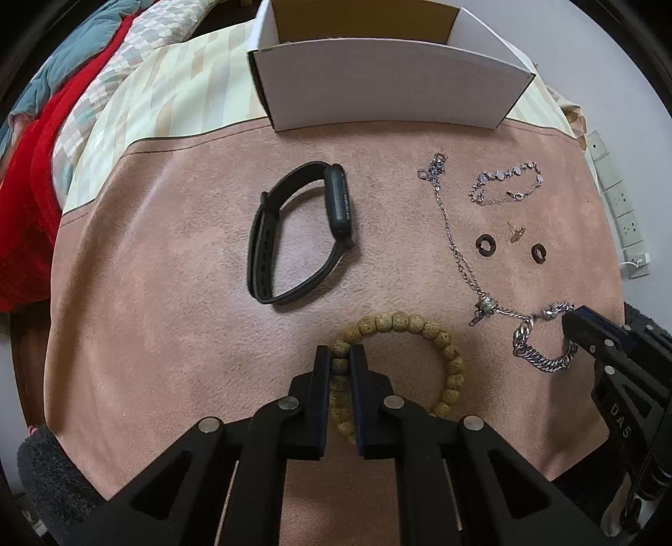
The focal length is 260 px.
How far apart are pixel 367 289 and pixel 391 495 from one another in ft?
0.423

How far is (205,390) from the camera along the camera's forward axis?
0.128 metres

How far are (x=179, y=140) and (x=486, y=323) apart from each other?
255mm

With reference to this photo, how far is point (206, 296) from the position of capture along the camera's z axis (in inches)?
5.38

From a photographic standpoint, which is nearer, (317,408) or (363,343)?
(317,408)

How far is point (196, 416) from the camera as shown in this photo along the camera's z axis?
0.125 meters

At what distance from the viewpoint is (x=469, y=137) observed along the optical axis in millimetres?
157

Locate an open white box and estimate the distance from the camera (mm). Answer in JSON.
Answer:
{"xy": [387, 88], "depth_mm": 129}

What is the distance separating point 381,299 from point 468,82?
16.0cm

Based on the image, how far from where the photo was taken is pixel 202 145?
15.3cm

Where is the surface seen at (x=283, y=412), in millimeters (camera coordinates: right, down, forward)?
(-17, 40, 74)

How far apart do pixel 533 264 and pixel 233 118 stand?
0.246 metres

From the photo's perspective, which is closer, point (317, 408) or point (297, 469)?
point (317, 408)

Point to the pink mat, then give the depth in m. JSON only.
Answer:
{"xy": [168, 294], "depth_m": 0.136}

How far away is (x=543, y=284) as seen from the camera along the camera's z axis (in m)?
0.138

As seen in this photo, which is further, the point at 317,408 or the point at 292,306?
the point at 292,306

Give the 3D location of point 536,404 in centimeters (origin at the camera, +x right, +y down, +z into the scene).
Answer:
(13.7, 8.2, 12.5)

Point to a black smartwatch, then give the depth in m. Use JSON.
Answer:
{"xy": [303, 231], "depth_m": 0.143}

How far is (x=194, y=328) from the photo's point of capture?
5.25 inches

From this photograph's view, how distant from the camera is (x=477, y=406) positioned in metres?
0.126

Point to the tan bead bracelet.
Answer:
(450, 357)
